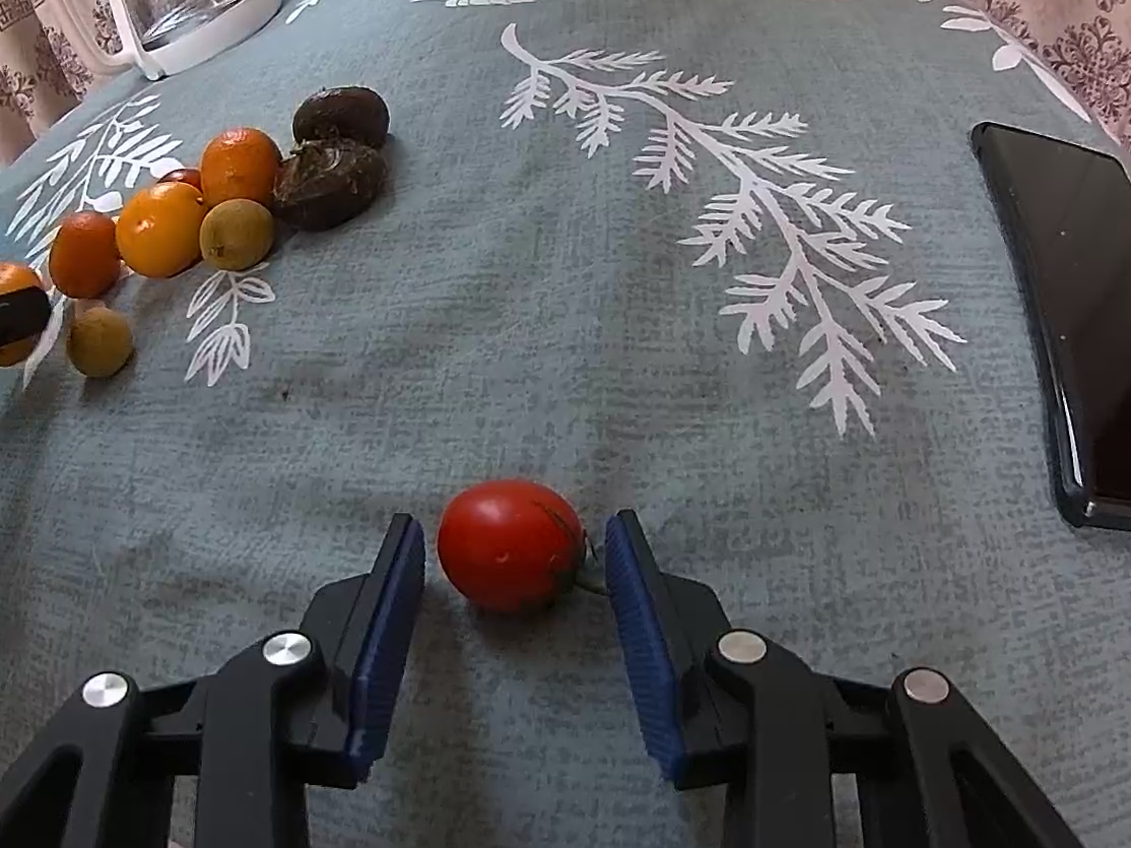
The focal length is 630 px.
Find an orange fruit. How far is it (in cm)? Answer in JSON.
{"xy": [155, 234], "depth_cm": 21.2}
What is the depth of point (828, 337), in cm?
14.5
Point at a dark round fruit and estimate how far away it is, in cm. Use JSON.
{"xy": [353, 110], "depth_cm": 22.9}
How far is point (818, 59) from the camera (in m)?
0.237
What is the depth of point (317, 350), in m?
0.178
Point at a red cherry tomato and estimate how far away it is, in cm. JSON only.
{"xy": [506, 541], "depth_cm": 10.8}
